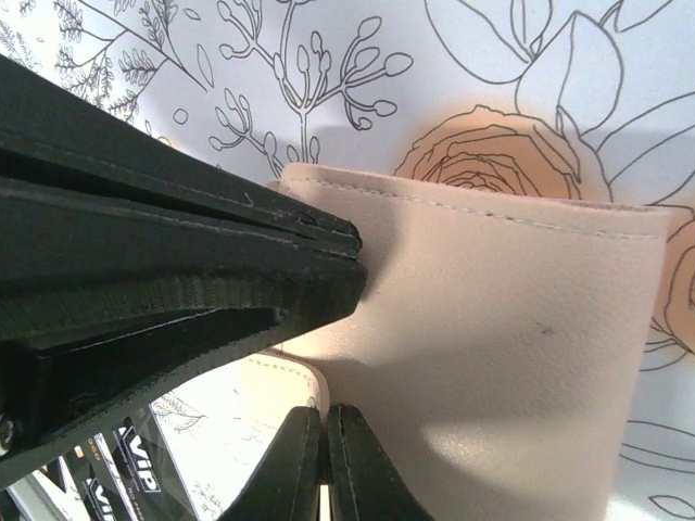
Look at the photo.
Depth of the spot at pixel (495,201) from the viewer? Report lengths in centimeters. 7.3 cm
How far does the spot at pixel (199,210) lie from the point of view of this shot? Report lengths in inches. 2.7 in
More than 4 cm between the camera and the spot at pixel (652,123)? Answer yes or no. Yes
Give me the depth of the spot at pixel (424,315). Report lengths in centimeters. 8.3 cm
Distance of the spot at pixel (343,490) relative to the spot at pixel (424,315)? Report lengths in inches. 1.3 in
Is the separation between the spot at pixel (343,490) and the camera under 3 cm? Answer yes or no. No
